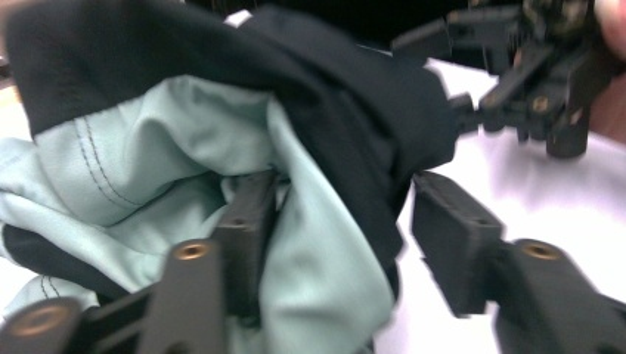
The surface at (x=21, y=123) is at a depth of 0.29 metres.
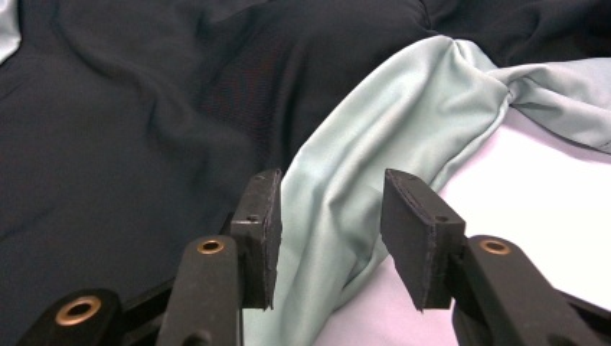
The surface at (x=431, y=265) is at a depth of 0.07 metres.
